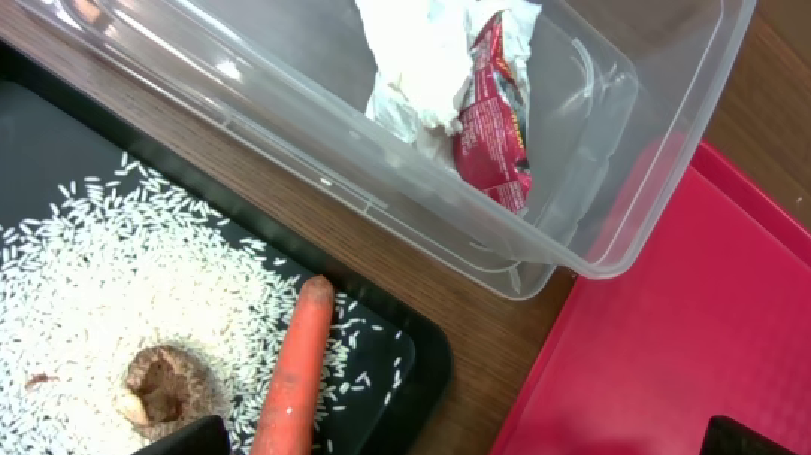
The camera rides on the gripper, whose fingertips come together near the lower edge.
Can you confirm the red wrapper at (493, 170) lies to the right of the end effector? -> Yes.
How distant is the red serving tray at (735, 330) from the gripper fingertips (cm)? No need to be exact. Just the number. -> 34
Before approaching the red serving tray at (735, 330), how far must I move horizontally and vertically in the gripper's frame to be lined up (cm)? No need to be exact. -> right by 20 / down by 13
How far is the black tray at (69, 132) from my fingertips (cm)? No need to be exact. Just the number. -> 25
